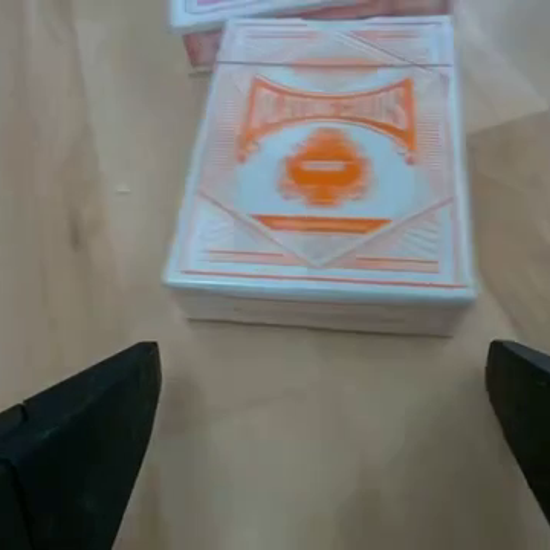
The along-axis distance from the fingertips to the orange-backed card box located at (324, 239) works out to 1.0 centimetres.
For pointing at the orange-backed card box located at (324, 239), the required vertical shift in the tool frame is up.
